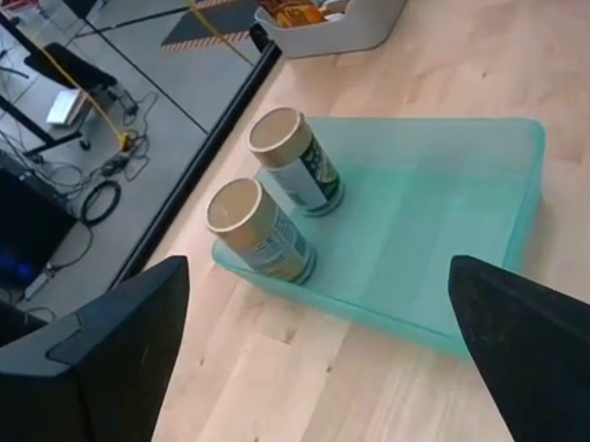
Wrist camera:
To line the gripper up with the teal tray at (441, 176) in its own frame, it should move 0.151 m to the right and 0.067 m down.
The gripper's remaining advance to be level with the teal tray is 0.314 m.
